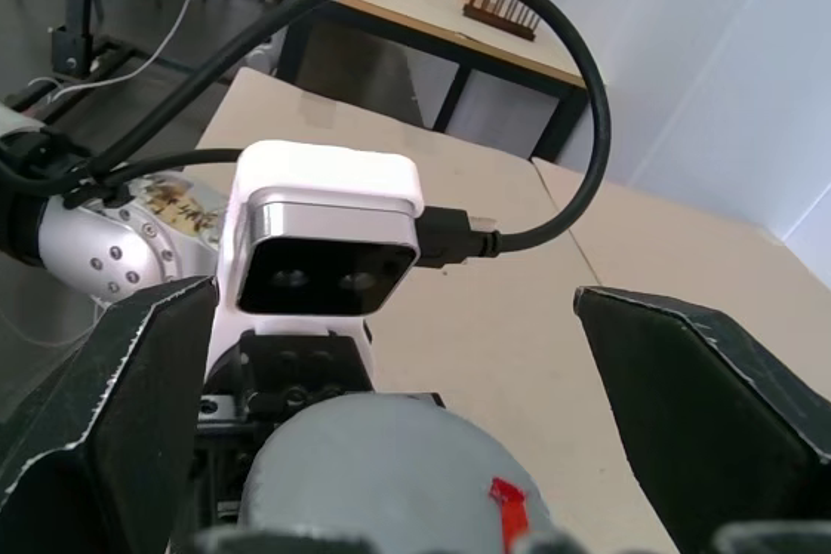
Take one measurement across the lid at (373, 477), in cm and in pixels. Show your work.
True span ≈ 4.1 cm
Edges: (270, 437), (501, 527)
Span in the image = √((501 - 270)² + (527 - 437)²) = 248 px
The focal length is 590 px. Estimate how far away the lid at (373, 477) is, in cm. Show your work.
Depth = focal length × true span / span in the image = 590 × 4.1 / 248 = 9.8 cm
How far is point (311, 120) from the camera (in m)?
0.658
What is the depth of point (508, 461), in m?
0.101
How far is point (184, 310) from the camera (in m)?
0.086
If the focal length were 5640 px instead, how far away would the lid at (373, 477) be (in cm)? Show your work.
Depth = focal length × true span / span in the image = 5640 × 4.1 / 248 = 93.2 cm
